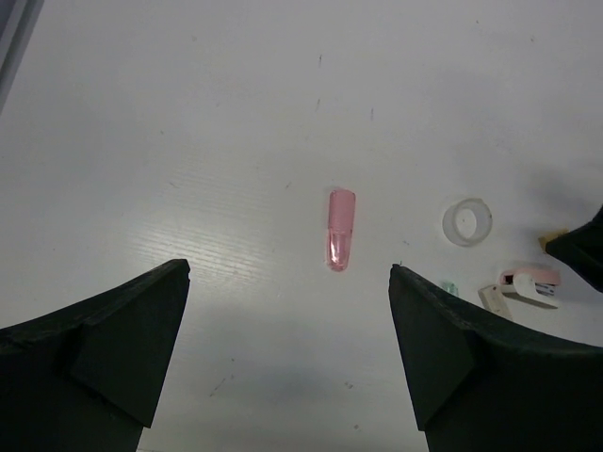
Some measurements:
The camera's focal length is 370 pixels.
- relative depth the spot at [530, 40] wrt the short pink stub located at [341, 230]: 0.101 meters
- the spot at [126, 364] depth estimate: 0.099 meters
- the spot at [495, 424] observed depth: 0.070 meters
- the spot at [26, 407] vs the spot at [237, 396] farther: the spot at [237, 396]
